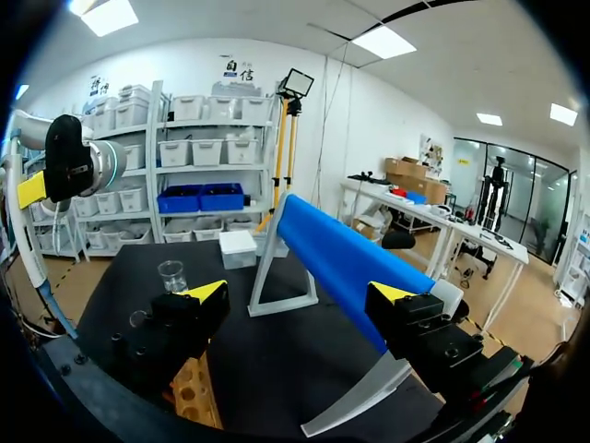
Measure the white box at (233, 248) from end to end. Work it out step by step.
True span ≈ 10.7 cm
Endpoints: (221, 251), (257, 245)
Span in pixels = sqrt((257 - 221)^2 + (251 - 245)^2) = 36 px
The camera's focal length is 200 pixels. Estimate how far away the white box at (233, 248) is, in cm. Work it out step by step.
Depth = focal length * true span / span in pixels = 200 * 10.7 / 36 = 59.4 cm
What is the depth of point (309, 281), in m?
0.412
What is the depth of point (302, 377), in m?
0.247
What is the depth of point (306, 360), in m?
0.283
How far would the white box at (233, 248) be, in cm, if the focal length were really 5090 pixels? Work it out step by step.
Depth = focal length * true span / span in pixels = 5090 * 10.7 / 36 = 1512.9 cm
